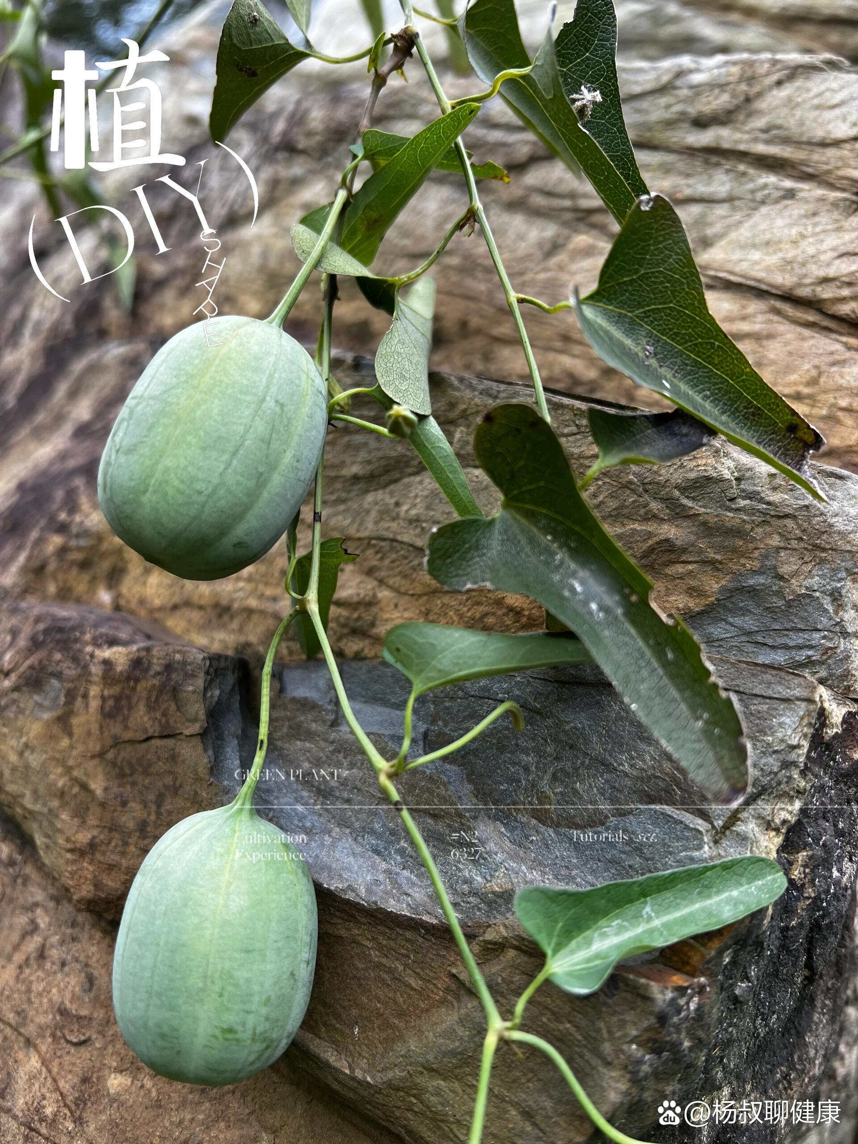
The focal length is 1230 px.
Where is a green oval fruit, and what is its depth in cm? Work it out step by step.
Pixel: (216, 950)
Edge pixels: (193, 1083), (237, 801)
Apparent size = sqrt((237 - 193)^2 + (1083 - 801)^2) = 285 px
Actual size ≈ 4.9 cm
Depth = focal length * actual size / apparent size = 1230 * 4.9 / 285 = 21.1 cm
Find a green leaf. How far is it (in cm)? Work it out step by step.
Pixel: (589, 594)
Edge pixels: (476, 432), (744, 786)
Apparent size = sqrt((744 - 476)^2 + (786 - 432)^2) = 444 px
Actual size ≈ 7.5 cm
Depth = focal length * actual size / apparent size = 1230 * 7.5 / 444 = 20.8 cm
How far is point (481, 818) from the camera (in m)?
0.25
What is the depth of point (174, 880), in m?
0.21
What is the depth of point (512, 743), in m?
0.26
